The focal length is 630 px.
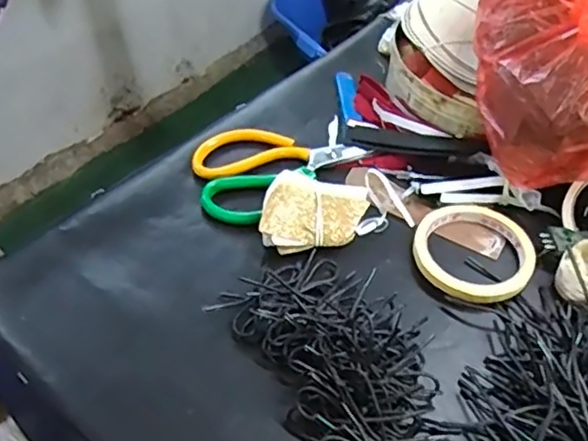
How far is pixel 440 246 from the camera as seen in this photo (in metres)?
0.508

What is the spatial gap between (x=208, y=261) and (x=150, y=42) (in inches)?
45.56

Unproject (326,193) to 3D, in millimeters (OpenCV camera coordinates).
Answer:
(27, -23, 516)

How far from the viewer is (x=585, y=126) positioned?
454 mm

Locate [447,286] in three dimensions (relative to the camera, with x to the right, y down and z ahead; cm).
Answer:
(11.8, 5.0, 47.6)

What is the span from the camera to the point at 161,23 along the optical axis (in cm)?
151.4

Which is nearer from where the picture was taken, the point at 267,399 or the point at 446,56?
the point at 267,399

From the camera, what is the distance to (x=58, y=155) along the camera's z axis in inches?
59.24

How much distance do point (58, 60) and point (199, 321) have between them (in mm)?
1078

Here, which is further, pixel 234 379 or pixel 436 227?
pixel 436 227

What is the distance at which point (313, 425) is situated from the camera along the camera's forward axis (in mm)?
405

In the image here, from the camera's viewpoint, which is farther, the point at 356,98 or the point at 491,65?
the point at 356,98

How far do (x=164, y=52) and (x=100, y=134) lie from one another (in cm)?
25.8

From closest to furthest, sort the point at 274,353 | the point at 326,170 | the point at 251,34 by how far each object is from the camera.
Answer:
the point at 274,353, the point at 326,170, the point at 251,34

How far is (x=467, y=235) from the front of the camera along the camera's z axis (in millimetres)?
513

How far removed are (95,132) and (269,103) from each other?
3.404 ft

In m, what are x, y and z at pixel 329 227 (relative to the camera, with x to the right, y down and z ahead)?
(0.029, 0.006, 0.501)

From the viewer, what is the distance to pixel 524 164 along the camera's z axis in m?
0.503

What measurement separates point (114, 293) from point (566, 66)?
0.377 m

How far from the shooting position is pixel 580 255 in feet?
1.540

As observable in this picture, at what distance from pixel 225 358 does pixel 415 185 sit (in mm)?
216

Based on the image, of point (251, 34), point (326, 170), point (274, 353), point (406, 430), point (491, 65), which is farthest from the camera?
point (251, 34)

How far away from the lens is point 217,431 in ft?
1.362
